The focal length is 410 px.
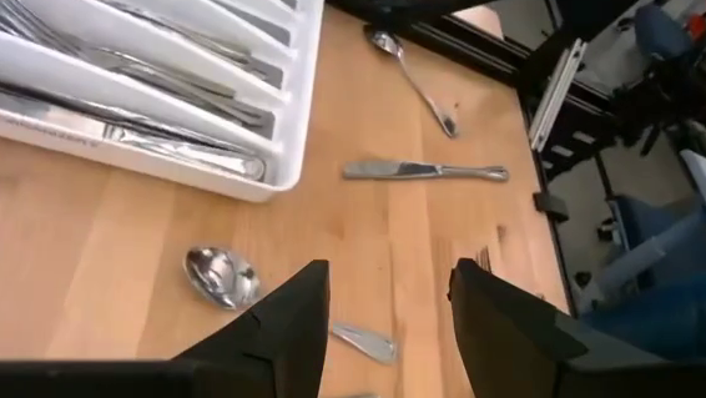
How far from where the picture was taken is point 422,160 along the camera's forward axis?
1.464 feet

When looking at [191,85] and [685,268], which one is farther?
[685,268]

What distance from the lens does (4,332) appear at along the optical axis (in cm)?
22.4

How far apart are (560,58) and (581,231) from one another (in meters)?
1.625

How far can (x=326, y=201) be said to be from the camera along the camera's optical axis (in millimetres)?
363

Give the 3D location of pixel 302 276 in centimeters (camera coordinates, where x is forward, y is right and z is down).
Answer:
(9.2, -1.2, 1.8)

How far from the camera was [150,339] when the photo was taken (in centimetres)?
25.4

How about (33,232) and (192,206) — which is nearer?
(33,232)

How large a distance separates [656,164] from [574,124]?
101.20 inches

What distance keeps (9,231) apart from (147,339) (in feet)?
0.351

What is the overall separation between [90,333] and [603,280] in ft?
4.184

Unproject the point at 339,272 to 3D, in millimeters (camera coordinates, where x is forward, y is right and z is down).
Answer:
(337, -11, 62)

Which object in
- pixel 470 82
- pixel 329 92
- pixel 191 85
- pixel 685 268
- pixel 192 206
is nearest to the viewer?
pixel 192 206

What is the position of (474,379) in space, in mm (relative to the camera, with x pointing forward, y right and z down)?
(87, 27, 40)

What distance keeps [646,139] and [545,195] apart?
0.368m

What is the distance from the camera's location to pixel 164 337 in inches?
10.15

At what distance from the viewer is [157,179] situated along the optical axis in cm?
30.3

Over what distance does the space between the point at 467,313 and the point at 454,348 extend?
291 millimetres

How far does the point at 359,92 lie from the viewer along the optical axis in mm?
450

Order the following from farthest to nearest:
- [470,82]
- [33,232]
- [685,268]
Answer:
[685,268] → [470,82] → [33,232]

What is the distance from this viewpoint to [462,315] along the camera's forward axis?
94 mm

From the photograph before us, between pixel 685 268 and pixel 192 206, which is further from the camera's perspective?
pixel 685 268

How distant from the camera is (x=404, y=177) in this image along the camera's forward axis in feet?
1.368
